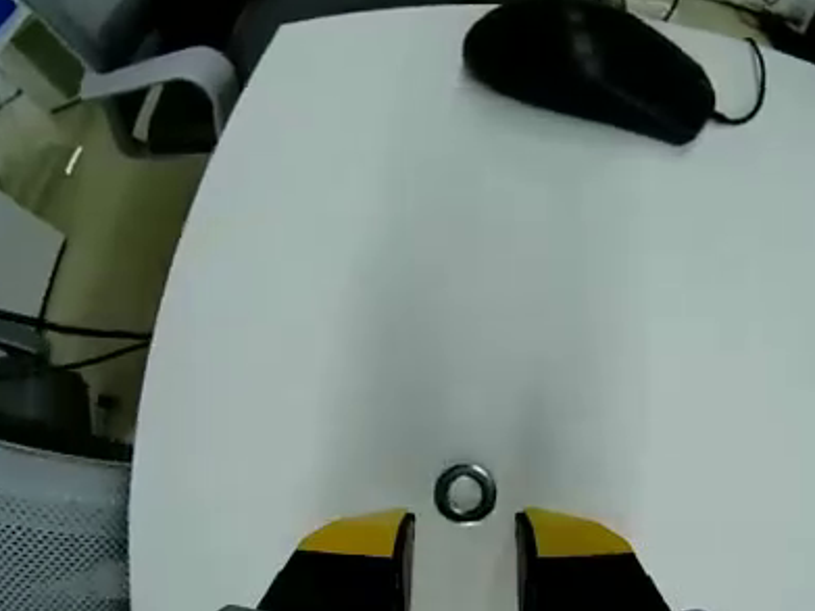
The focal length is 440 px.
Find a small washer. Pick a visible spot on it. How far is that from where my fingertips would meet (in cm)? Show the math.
Where the fingertips would meet: at (483, 498), depth ≈ 12.8 cm
Small washer: at (463, 493), depth ≈ 13.3 cm
Forward = object depth - fingertip depth = 13.3 - 12.8 = 0.5 cm
Right of the fingertips ≈ -0.6 cm
Down from the fingertips ≈ 0.0 cm
Distance = sqrt(forward^2 + right^2 + down^2) = sqrt(0.5^2 + (-0.6)^2 + 0.0^2) = 0.8 cm
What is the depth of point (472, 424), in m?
0.139
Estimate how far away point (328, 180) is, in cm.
17.5
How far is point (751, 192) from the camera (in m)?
0.150
